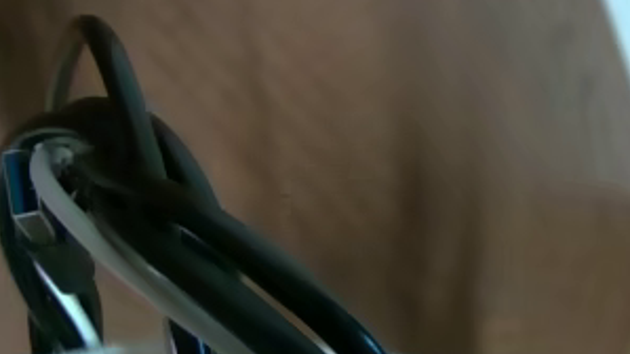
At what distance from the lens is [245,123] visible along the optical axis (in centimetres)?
33.3

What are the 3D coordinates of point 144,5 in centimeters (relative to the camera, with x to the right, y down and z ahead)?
(-6.5, -6.7, 28.5)

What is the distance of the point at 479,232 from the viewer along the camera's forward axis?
530 mm

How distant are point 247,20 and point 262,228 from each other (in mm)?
101

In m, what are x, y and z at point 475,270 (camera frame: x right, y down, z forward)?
(0.128, 0.075, 0.533)

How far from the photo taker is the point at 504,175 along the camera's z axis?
546 mm

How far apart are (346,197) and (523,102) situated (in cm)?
22.8

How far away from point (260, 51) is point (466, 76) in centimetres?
19.3

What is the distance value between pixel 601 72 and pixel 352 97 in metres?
0.40

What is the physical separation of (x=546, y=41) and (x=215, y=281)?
52.5cm

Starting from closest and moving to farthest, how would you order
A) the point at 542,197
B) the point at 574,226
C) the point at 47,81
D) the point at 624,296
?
the point at 47,81
the point at 542,197
the point at 574,226
the point at 624,296

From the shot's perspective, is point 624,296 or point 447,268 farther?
point 624,296

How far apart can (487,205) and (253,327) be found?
18.15 inches

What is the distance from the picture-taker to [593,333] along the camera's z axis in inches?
31.31

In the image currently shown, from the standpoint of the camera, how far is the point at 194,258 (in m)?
0.10

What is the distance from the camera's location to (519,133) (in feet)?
1.81

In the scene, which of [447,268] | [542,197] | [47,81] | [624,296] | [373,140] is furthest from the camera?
[624,296]

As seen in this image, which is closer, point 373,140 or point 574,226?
point 373,140

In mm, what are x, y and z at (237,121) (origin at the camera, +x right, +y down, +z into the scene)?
(-35, -25, 329)

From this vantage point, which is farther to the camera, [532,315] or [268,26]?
[532,315]

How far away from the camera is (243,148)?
33.4 centimetres

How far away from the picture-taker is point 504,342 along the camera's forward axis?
0.60 meters

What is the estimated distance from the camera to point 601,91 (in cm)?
68.2
